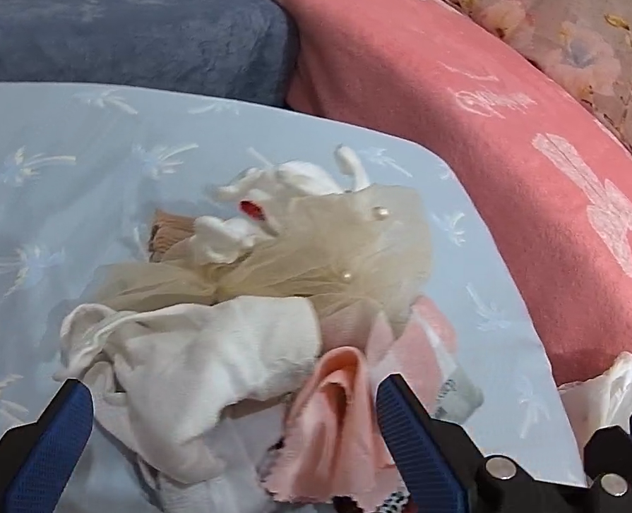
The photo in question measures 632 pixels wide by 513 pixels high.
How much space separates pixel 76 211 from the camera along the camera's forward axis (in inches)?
9.17

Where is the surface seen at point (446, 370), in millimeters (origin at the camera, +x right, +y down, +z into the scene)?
(65, 54, 199)

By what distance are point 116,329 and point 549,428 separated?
0.311 metres

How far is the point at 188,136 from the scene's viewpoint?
313 mm

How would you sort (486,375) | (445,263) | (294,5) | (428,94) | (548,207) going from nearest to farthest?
(486,375) → (445,263) → (548,207) → (428,94) → (294,5)

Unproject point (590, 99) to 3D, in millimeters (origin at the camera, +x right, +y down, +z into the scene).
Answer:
(707, -382, 878)

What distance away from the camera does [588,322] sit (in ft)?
1.400

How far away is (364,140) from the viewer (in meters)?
0.413

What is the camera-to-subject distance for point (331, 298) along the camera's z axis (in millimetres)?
174

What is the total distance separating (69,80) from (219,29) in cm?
23.2

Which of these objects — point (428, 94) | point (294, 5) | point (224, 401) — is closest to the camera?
point (224, 401)

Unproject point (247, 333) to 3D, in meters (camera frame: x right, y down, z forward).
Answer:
(-0.021, 0.024, 0.133)

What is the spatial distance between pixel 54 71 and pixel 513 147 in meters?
0.534

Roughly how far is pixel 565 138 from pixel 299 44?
46.1cm

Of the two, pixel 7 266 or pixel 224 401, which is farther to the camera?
pixel 7 266

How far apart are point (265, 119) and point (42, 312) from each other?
252 millimetres

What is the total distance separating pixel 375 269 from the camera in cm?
18.4

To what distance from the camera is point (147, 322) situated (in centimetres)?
14.6

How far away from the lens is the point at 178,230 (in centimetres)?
23.6

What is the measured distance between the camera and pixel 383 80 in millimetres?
540

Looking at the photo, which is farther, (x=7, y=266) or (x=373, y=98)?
(x=373, y=98)

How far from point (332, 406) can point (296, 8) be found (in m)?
0.631

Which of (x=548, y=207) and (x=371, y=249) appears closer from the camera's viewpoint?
(x=371, y=249)
